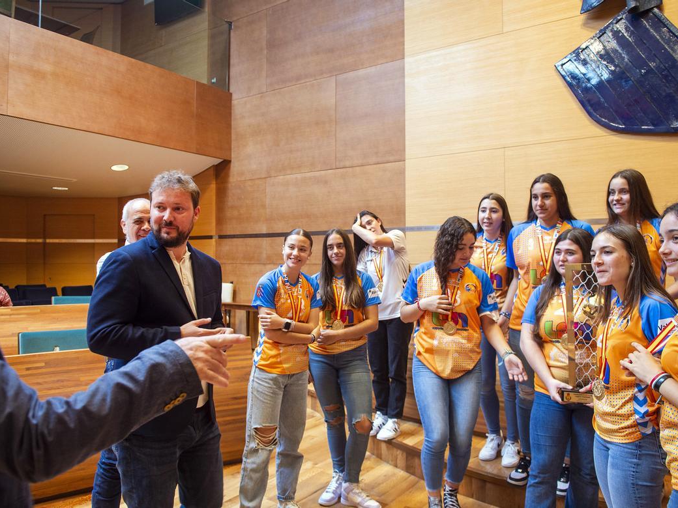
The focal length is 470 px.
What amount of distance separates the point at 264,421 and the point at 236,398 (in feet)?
4.04

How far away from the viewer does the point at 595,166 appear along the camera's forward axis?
3.70 meters

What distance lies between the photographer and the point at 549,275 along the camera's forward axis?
2.18m

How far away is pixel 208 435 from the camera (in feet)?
5.81

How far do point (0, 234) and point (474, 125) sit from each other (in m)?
8.92

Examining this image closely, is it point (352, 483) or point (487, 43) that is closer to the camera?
point (352, 483)

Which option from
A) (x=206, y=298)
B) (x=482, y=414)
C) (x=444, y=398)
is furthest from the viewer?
(x=482, y=414)

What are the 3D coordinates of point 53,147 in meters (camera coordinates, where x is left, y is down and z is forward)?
(3.37, -1.26, 5.63)

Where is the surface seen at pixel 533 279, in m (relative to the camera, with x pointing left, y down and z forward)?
(-1.09, 0.14, 2.62)

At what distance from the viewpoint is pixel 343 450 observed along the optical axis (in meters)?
2.87

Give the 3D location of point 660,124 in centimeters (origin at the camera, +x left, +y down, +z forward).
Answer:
(-236, -96, 342)

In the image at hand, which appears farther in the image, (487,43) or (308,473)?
(487,43)

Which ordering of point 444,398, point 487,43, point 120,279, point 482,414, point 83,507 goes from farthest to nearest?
point 487,43, point 482,414, point 83,507, point 444,398, point 120,279

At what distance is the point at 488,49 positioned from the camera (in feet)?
13.9

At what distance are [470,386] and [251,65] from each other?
5.24 m

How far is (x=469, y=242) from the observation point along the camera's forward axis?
7.99ft

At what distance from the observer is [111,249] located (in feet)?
29.8

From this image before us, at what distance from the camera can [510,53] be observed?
4116 mm

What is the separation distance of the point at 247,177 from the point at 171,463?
5.03m

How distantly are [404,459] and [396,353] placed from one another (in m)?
0.73

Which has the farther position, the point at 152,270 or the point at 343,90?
the point at 343,90

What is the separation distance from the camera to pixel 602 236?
5.94 feet

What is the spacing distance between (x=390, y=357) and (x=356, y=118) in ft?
9.28
